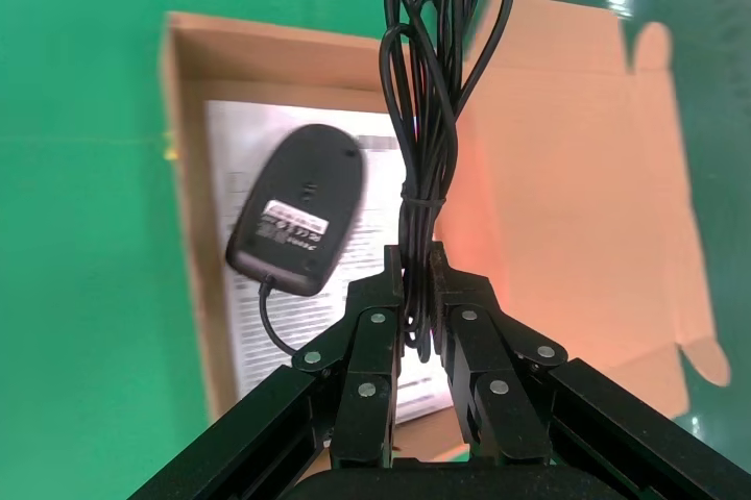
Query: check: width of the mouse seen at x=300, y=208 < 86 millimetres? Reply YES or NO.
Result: YES
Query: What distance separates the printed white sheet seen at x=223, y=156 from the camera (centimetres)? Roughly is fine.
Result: 26 centimetres
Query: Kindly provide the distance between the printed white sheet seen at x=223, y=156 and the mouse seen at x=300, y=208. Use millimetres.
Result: 56 millimetres
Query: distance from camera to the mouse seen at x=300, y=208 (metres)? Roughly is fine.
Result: 0.26 metres
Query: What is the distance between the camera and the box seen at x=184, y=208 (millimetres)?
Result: 235 millimetres
